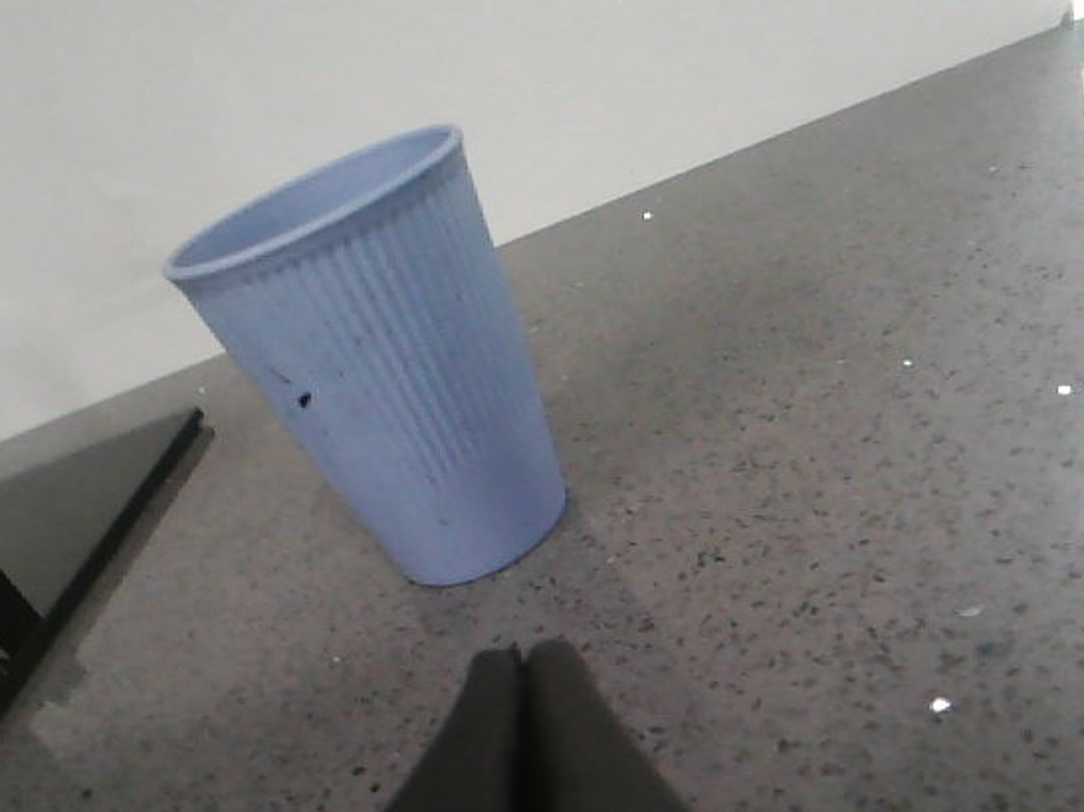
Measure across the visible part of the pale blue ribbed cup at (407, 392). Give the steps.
Actual span ≈ 12.8 cm
Edge pixels: (299, 177), (496, 570)
Span in pixels = √((496 - 299)² + (570 - 177)²) = 440 px
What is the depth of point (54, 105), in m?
0.52
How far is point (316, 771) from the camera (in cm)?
23.1
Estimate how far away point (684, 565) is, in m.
0.24
